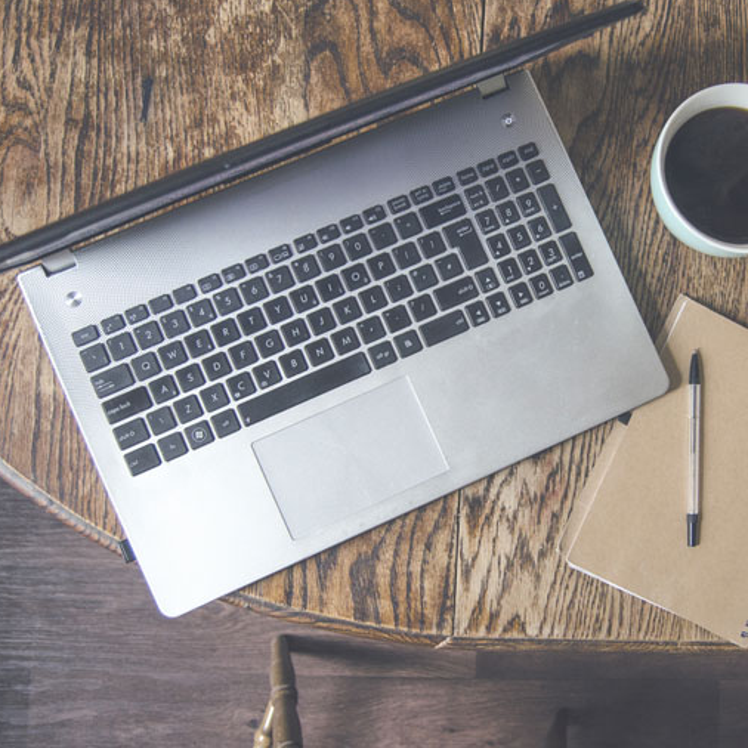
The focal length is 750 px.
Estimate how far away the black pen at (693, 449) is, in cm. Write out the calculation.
Edges: (696, 349), (693, 548)
Real size across the view ≈ 16.9 cm
Size in the image = √((696 - 693)² + (548 - 349)²) = 199 px
Depth = focal length × real size / size in the image = 750 × 16.9 / 199 = 63.7 cm
